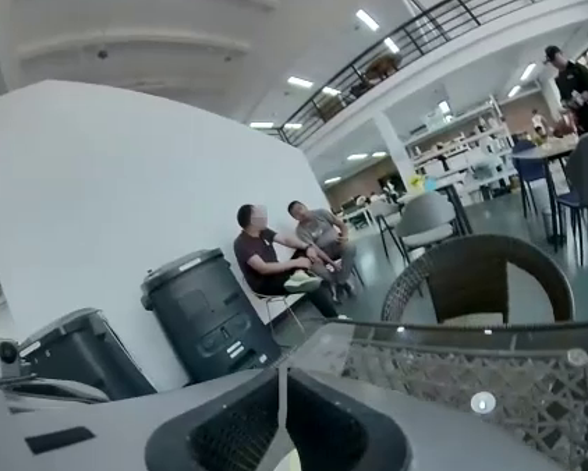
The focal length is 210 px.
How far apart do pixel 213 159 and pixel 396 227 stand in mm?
1909

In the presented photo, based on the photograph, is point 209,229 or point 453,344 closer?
point 453,344

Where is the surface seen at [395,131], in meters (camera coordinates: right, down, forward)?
(1.967, -2.067, 3.819)

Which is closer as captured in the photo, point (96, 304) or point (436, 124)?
point (96, 304)

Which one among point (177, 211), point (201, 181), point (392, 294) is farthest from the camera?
point (201, 181)

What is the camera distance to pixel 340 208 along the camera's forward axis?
889.2 centimetres

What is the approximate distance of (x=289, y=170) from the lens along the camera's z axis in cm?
293.4

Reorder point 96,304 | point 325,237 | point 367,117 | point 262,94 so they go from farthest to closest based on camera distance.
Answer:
1. point 262,94
2. point 367,117
3. point 325,237
4. point 96,304

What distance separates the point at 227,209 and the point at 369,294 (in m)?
1.704

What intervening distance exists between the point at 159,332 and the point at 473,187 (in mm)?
4827

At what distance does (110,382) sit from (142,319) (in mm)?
649

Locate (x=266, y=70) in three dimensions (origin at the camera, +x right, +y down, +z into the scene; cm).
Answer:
(-69.1, -461.1, 517.9)

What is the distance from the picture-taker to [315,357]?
0.438m

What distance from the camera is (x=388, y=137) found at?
389.9 cm

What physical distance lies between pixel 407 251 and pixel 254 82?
6.332 m

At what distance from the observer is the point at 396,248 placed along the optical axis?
315.8 cm

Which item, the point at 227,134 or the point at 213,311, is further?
the point at 227,134

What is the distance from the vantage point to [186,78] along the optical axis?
4.596 metres

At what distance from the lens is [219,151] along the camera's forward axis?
88.35 inches

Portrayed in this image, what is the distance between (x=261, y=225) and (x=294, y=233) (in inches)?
34.38

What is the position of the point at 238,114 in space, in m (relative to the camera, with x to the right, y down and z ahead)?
(-1.767, -4.044, 6.531)

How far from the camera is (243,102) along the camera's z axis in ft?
19.939

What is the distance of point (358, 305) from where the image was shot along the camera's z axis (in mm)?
1921
